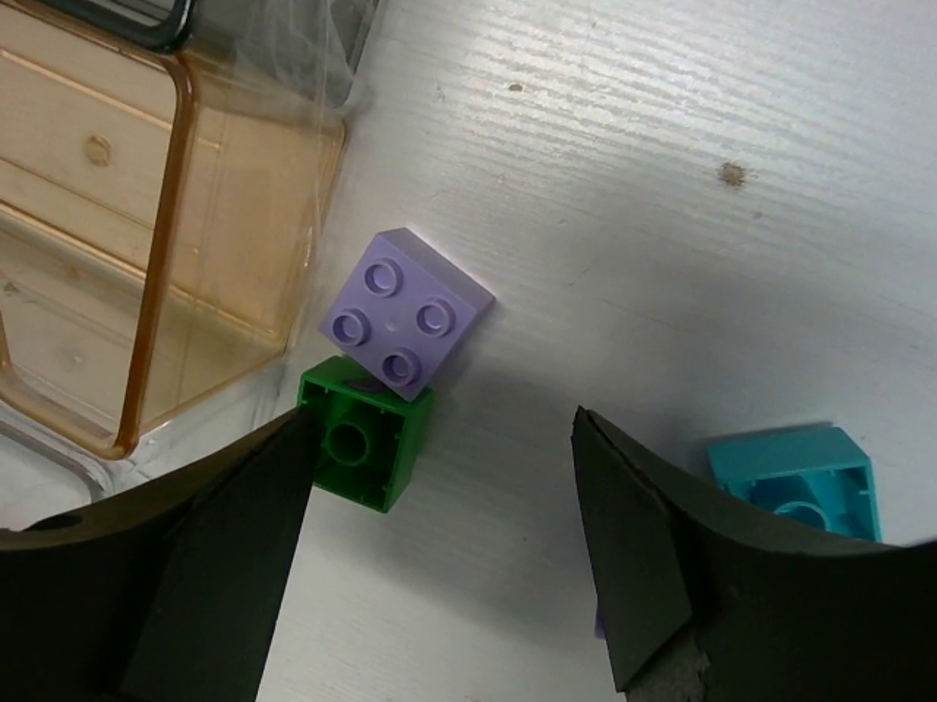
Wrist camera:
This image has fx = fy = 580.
For the fingers to line up with the light blue lego at 798,478, the hand should shift 0.081 m right.
For the fingers to line up with the lilac lego at 404,310, the hand should shift 0.010 m left.
For the fingers to line up with the upside-down green lego at 362,445, the hand should shift 0.023 m left.
Ignoring sideways offset, the lilac lego at 404,310 is ahead of the fingertips along the tool axis by 0.017 m.
